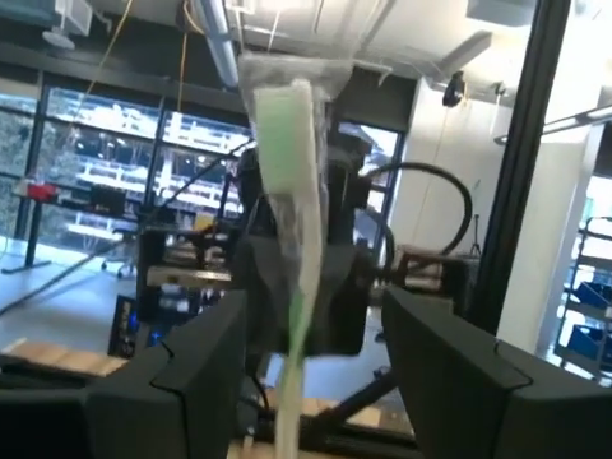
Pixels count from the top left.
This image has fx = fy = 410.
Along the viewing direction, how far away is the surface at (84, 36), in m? 4.23 m
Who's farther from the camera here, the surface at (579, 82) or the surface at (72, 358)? the surface at (579, 82)
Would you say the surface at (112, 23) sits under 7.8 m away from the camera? yes
